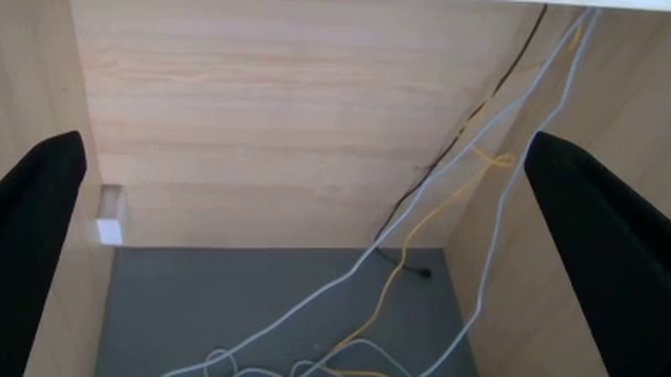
Depth reading at point column 173, row 290? [cm] A rough figure will do. Don't use digits.

one hundred twenty-two centimetres

Which is further into the scene, point column 610, row 105 or the counter near column 304, row 355?

the counter near column 304, row 355

Please give distance of point column 173, row 290 from the counter near column 304, row 355. [cm] A rough figure will do. Don't use digits.

thirty centimetres

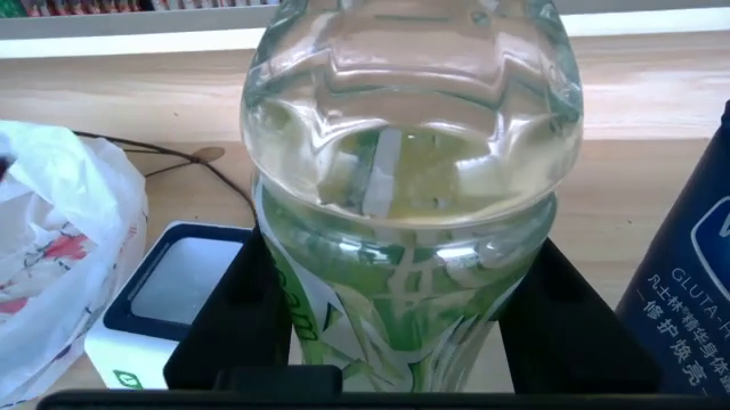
Depth reading at the dark blue pack near column 690, row 262? [cm] A rough figure will do. Don't use digits.

thirteen centimetres

Which is further into the scene, point column 157, row 334 or point column 237, row 63?

point column 237, row 63

Please give distance of the dark blue pack near column 690, row 262 from point column 679, row 360. [cm] A rough figure will do. Don't use digits.

four centimetres

